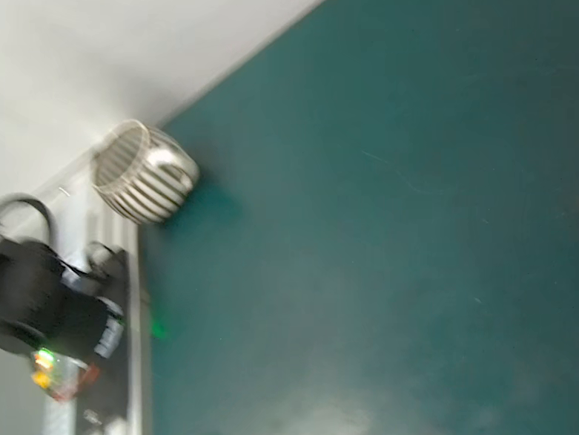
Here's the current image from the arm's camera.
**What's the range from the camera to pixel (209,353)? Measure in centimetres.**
47.7 cm

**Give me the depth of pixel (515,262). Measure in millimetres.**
358 mm

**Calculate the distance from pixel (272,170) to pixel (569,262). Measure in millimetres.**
316 mm

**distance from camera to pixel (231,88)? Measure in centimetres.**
67.8 cm

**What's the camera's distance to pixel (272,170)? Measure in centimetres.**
55.6 cm

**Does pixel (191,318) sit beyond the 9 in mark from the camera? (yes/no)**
yes

